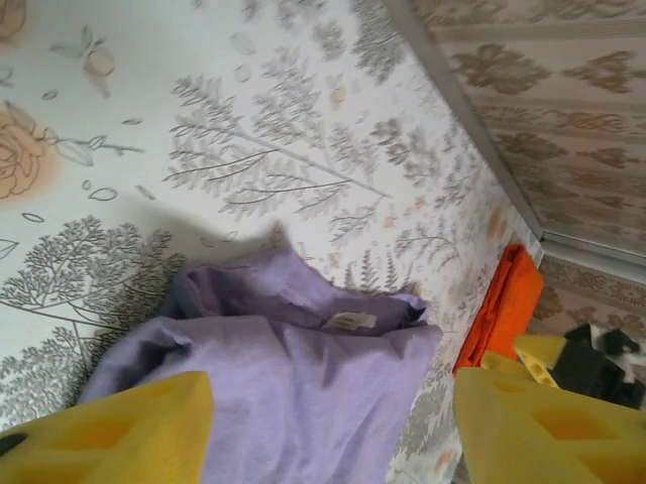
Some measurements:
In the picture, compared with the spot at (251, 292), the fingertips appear lower.
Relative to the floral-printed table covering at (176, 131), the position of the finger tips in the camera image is lower.
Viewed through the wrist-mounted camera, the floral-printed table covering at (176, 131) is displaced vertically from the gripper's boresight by 0.044 m up.
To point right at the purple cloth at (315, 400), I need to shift 0.009 m left and 0.112 m down.
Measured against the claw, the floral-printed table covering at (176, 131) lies left.
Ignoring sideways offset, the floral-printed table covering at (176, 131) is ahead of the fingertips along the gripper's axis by 0.086 m.
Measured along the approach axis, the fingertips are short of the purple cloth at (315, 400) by 0.097 m.
